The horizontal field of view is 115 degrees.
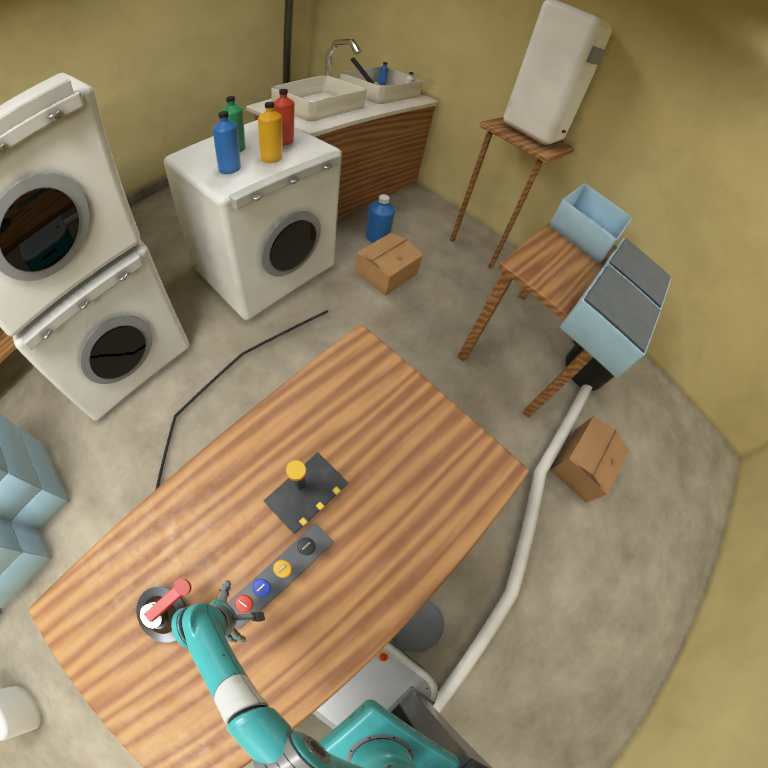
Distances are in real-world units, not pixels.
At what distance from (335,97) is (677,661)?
13.224ft

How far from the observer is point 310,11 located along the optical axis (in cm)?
224.2

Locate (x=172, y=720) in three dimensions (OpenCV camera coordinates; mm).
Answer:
(-540, 860, 598)

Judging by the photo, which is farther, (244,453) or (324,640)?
(244,453)

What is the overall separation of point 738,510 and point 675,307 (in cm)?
159.4

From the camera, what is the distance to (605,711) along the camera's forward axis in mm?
1274

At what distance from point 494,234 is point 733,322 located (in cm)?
196.4

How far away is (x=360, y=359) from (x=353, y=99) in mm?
1900

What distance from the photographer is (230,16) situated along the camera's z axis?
184.2 centimetres

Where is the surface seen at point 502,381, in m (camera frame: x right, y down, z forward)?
(0.693, -0.015, 2.166)

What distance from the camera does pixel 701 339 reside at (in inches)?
80.41

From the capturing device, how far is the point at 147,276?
4.636 feet

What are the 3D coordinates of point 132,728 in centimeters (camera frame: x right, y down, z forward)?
(-66.3, 90.9, 55.2)

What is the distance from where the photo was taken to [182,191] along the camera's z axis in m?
1.584

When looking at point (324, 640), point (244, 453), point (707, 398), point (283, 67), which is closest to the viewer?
point (324, 640)

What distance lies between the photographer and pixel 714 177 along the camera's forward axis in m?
1.380

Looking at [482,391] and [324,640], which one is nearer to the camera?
[324,640]

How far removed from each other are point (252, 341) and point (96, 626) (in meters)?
1.649

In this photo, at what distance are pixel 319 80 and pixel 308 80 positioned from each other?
102 millimetres

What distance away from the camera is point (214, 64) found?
2.130 meters

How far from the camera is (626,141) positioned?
1661mm

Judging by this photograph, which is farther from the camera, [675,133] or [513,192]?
[513,192]

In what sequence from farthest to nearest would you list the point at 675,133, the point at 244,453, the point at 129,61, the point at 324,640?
1. the point at 129,61
2. the point at 675,133
3. the point at 244,453
4. the point at 324,640
